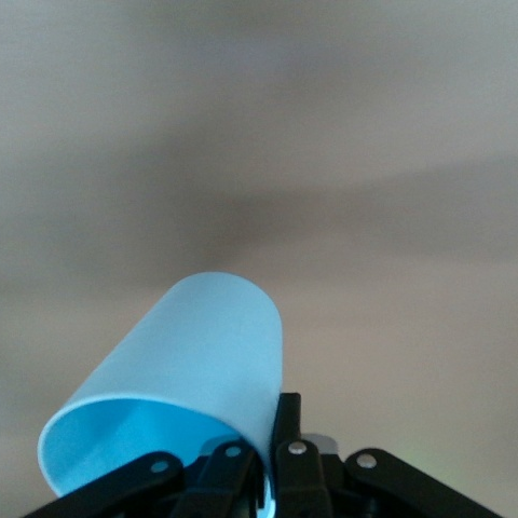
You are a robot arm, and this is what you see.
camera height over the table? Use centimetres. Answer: approx. 24.2 centimetres
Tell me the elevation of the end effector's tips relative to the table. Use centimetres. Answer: approx. 14.9 centimetres
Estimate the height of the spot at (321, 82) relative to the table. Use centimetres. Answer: approx. 0.0 centimetres
